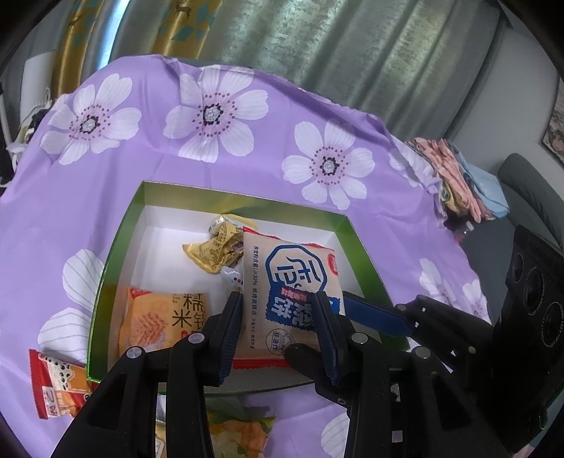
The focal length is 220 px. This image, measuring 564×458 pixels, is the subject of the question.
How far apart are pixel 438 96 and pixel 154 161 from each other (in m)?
1.394

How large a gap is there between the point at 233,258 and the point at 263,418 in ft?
0.523

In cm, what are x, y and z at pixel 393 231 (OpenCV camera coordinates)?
(27.7, -2.3, 47.8)

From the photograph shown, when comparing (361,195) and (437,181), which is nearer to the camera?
(361,195)

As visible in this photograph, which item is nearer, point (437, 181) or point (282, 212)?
point (282, 212)

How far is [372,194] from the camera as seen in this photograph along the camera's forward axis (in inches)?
20.38

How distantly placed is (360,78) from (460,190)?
63.4 cm

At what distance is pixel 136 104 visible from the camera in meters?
0.313

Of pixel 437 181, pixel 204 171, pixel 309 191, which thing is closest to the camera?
pixel 204 171

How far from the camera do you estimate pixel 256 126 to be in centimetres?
41.7

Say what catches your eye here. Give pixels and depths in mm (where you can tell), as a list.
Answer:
- red-and-orange packet (59, 384)
- orange rice-cracker packet (158, 317): 150 mm
- green box (242, 204): 245 mm
- blue emblem (293, 278): 130 mm
- green-and-orange packet (239, 433)
- purple flowered cloth (246, 152): 441 mm

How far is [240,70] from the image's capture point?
351mm

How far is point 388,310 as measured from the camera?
124 millimetres

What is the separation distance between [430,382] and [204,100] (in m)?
0.496

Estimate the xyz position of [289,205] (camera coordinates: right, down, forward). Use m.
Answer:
(0.012, -0.043, 0.260)

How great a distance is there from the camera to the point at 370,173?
0.505 metres

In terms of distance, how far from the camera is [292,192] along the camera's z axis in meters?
0.430

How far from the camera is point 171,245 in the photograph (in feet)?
0.770
